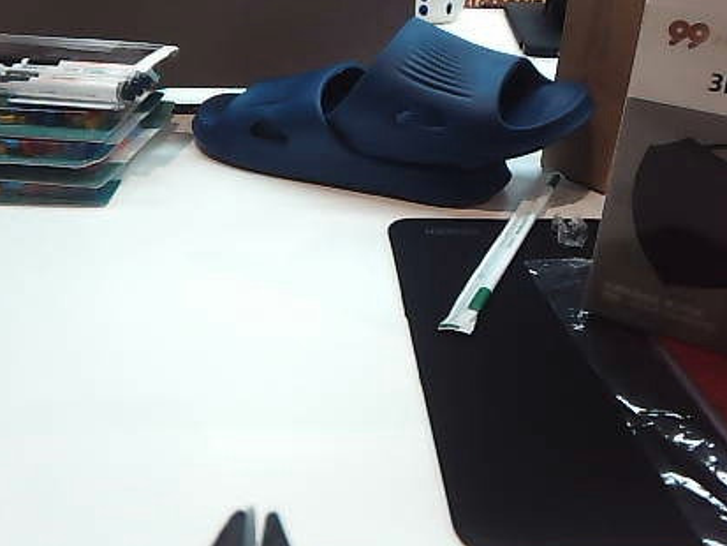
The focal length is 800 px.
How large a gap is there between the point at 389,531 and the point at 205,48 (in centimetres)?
54.4

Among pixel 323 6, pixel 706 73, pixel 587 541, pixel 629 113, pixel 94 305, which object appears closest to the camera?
pixel 587 541

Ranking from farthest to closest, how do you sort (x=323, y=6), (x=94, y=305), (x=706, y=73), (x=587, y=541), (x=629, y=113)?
(x=323, y=6)
(x=94, y=305)
(x=629, y=113)
(x=706, y=73)
(x=587, y=541)

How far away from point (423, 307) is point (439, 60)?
203 millimetres

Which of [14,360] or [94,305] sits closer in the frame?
[14,360]

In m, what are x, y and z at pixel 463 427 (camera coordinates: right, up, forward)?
(0.045, -0.069, 0.370)

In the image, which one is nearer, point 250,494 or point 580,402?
point 250,494

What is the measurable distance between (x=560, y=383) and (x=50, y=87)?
16.63 inches

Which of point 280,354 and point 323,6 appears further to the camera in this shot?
point 323,6

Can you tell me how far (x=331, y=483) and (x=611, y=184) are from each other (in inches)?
7.97

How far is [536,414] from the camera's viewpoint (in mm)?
379

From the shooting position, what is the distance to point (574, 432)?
368mm

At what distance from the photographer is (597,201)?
0.601 metres

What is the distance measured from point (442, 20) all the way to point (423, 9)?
3.5cm

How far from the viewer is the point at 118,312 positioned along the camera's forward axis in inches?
17.54

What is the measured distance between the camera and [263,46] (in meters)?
0.738

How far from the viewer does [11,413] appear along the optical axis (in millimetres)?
368

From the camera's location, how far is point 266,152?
0.616 m

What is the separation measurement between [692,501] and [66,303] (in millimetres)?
330

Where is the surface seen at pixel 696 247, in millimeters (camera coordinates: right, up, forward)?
(161, 13, 396)

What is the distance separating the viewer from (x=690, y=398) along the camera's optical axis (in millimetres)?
389

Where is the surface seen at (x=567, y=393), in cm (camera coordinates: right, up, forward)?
(9.7, -5.7, 39.2)

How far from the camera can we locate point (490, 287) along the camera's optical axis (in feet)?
1.526
